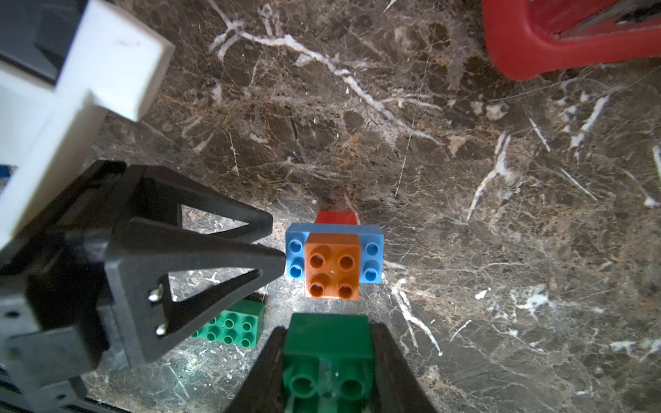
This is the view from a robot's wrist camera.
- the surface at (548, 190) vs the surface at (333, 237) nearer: surface at (333, 237)
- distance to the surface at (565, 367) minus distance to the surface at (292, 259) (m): 0.067
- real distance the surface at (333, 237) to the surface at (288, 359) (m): 0.069
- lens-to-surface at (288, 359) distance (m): 0.079
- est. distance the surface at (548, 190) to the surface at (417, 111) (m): 0.125
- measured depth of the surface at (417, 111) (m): 0.186
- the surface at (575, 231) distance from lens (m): 0.196
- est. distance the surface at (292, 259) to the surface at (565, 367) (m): 0.282
